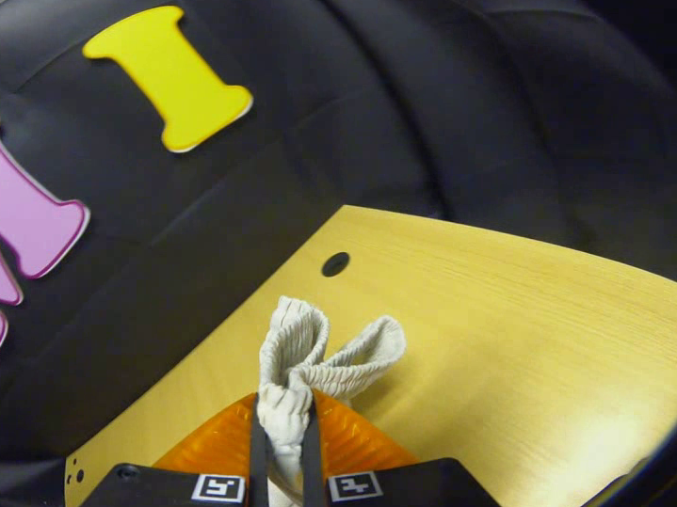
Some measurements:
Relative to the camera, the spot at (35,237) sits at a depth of 266 mm.
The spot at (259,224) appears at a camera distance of 557 mm.
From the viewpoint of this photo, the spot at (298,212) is 616 mm away.
